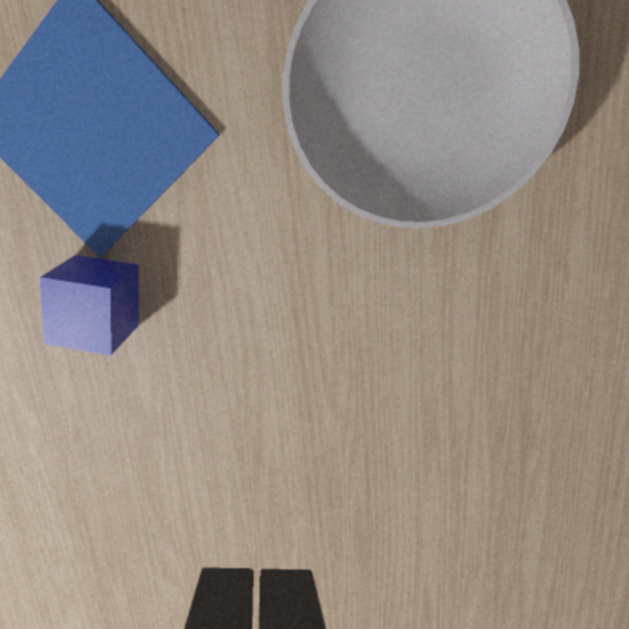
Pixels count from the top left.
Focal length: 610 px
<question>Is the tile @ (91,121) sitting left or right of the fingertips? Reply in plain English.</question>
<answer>To bring the tool in line with the tile @ (91,121), nudge it left.</answer>
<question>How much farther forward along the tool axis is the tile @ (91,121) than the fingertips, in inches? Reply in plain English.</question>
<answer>Along the gripper's pointing direction, the tile @ (91,121) lies ahead of the fingertips by 10.1 inches.</answer>
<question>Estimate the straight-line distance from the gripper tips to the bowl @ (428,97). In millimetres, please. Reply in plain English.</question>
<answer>The distance separating the bowl @ (428,97) from the fingertips is 257 millimetres.</answer>
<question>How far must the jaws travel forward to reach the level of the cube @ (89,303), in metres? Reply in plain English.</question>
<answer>Only counting the approach direction, the cube @ (89,303) is forward of the fingertip plane by 0.234 metres.</answer>
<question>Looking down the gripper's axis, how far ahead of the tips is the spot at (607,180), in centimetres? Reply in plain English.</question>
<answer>Counting only the direction the gripper points, the spot at (607,180) is ahead of the jaw tips by 21.5 centimetres.</answer>
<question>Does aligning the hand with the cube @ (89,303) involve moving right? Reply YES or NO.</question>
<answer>NO</answer>
